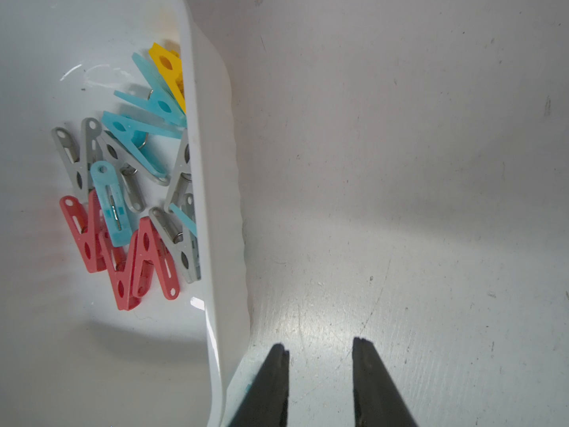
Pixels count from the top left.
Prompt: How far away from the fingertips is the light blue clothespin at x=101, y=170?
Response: approx. 16.9 cm

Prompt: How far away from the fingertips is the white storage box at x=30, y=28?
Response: approx. 22.8 cm

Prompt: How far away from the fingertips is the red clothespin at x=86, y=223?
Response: approx. 18.1 cm

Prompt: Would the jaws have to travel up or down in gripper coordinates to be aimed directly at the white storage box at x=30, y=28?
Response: up

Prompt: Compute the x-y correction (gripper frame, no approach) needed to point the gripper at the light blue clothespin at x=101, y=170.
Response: left: 13.2 cm; up: 2.2 cm

